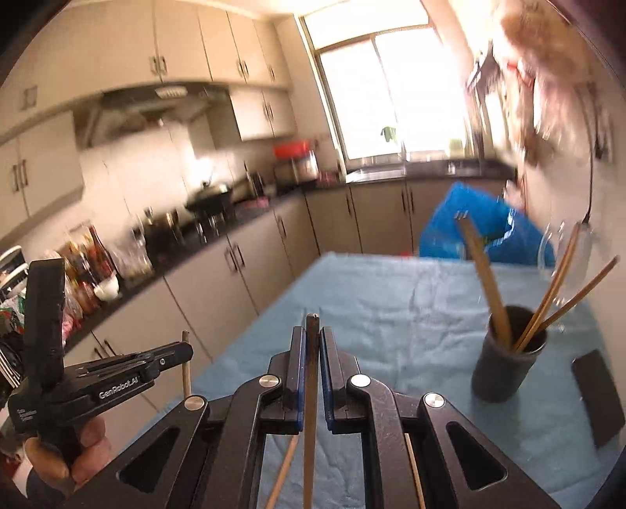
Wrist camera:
which one closer to camera, pixel (253, 190) or the cup seen at (504, 364)? the cup seen at (504, 364)
Could you tell me how far apart pixel (227, 124) and the cup seen at (504, 364) really are in m? 1.88 m
From where the camera stands, is pixel (227, 124) or pixel (231, 85) closer? pixel (231, 85)
How far from the camera would you say pixel (483, 284) is in m? 0.21 m
How far into the scene is pixel (429, 214), counting from the camera in m? 1.31 m
